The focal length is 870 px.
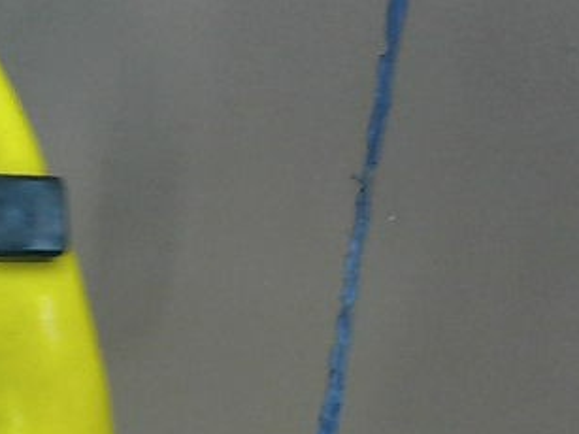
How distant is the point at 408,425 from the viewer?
0.386 metres

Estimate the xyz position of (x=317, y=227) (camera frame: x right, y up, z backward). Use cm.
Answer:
(1.3, -0.5, -41.7)

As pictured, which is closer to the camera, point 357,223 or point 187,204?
point 357,223

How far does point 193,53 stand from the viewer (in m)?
0.461

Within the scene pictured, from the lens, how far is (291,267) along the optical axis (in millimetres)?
418

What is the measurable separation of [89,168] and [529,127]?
0.227m

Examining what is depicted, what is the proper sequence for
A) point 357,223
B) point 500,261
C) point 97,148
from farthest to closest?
point 97,148, point 357,223, point 500,261

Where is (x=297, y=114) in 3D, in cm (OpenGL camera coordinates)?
(0.3, 5.0, -43.2)

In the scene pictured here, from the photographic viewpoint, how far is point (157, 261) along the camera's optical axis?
44.3 centimetres

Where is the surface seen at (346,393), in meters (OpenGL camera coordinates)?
(0.025, -0.080, -0.397)

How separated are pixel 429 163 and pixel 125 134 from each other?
16.5 centimetres

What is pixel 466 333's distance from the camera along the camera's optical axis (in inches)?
15.13

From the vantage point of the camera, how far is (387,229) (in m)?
0.405

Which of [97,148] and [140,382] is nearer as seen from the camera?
[140,382]

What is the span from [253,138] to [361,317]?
106 mm

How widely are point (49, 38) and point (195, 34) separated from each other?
0.096 m

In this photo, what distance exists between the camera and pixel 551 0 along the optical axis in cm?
39.5

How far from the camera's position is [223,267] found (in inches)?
16.92

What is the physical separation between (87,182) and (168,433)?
14.3cm

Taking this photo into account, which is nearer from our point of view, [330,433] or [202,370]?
[330,433]

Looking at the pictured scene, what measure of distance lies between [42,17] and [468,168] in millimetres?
266

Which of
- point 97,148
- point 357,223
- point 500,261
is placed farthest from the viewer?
point 97,148

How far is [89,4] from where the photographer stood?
493mm
